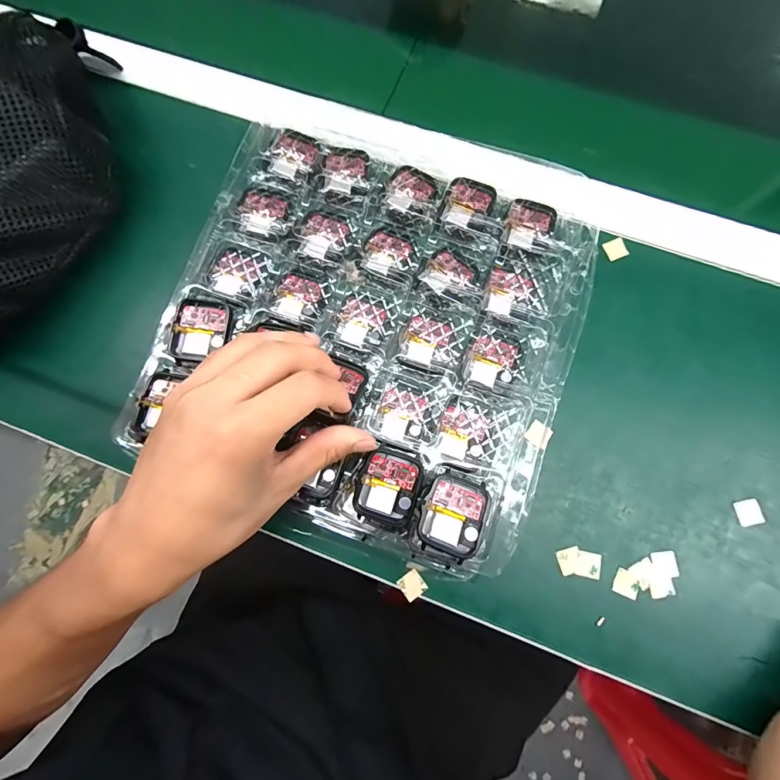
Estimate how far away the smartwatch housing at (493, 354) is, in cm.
25.5
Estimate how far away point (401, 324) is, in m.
0.25
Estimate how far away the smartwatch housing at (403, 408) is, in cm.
25.1
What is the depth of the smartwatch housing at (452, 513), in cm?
22.5
